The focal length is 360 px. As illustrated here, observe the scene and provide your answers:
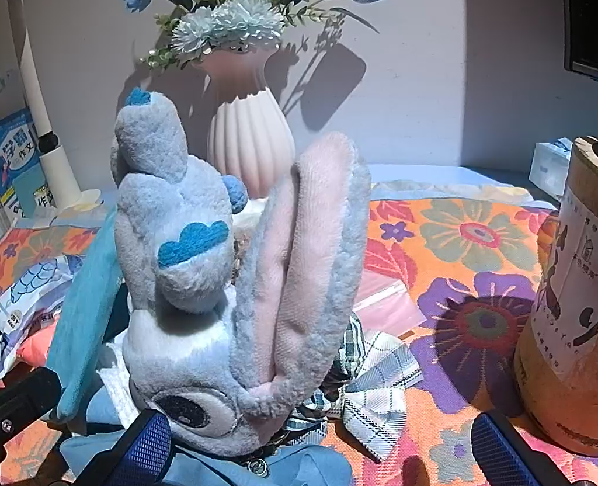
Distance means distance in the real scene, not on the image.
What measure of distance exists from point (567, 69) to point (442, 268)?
0.270 metres

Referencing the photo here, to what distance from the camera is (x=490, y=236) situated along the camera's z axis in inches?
10.71

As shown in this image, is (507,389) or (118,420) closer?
(118,420)

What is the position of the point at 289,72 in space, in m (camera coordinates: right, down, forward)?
(-0.015, -0.224, 0.433)

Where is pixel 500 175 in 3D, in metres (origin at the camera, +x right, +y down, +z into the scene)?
(0.258, -0.098, 0.413)

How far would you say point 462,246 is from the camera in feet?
0.870

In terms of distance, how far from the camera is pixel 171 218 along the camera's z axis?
103mm

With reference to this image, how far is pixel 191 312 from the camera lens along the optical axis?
10.0cm

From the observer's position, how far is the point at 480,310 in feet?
0.667

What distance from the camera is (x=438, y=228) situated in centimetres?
28.9

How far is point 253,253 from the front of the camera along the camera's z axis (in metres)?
0.098

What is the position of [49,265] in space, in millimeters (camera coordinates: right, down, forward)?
(-198, 8, 235)

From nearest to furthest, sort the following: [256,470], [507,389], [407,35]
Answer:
[256,470] → [507,389] → [407,35]

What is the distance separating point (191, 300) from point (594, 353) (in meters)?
0.142

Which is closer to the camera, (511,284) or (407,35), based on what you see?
(511,284)

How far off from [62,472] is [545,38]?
61.7 centimetres

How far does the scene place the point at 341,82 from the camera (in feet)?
1.402

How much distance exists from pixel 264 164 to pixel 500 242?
22.9cm

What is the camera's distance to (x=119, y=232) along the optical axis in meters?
0.106

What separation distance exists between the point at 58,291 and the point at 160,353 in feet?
0.621

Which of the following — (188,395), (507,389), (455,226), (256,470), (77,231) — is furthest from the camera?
(77,231)

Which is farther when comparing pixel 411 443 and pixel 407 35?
pixel 407 35

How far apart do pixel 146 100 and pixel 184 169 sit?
0.088 feet
